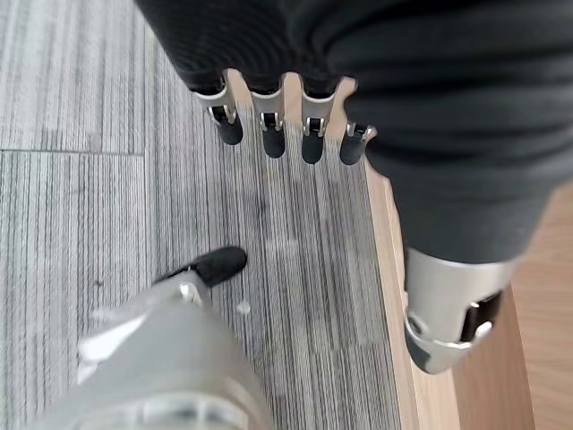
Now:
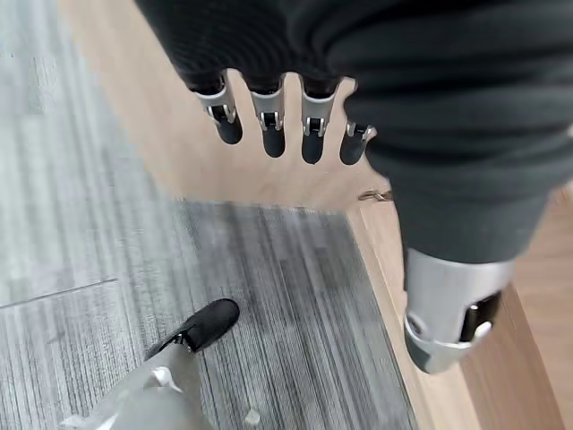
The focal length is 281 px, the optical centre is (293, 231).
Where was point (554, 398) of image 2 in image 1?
[527, 369]
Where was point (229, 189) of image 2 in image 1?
hidden
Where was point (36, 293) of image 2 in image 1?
[66, 146]
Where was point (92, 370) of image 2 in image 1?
[104, 228]
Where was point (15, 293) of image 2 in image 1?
[46, 141]
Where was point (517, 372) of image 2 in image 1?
[496, 335]
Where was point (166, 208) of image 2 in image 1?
[199, 106]
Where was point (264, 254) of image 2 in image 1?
[280, 174]
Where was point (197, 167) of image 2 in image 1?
hidden
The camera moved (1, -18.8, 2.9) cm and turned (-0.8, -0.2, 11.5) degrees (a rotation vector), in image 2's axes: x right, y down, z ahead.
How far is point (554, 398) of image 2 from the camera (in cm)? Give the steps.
Same point in image 1: (527, 369)
Lens distortion: small
With the camera's turn undone = (527, 369) rotated by (0.8, 0.2, -11.5) degrees = (550, 315)
Disparity in y = 315 - 398 = -83 px
Pixels from centre = 315 - 231 = 84 px
Depth = (focal length * move down - pixels from centre * move ahead) / disparity = (281 * (-18.8) - 84 * 2.9) / (-83) = (-5282.8 - 243.6) / (-83) = -5526.4 / (-83) = 66.6 cm
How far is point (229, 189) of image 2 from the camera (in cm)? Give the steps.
Same point in image 1: hidden, so can't triangulate
Depth ~ 55.4 cm
